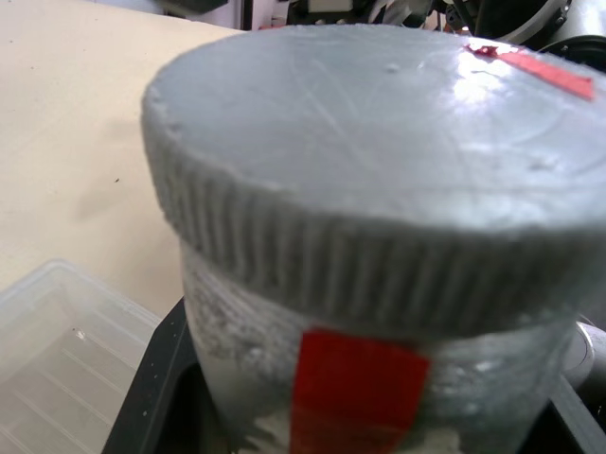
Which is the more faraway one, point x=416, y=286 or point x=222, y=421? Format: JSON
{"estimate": "point x=222, y=421"}
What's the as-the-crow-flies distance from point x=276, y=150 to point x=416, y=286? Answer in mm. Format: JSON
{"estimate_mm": 25}
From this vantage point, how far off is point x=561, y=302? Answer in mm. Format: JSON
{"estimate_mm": 52}
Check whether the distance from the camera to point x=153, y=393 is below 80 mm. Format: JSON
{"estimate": true}
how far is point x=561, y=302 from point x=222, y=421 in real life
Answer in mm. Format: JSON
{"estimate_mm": 58}
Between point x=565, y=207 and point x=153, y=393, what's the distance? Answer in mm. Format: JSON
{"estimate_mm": 65}
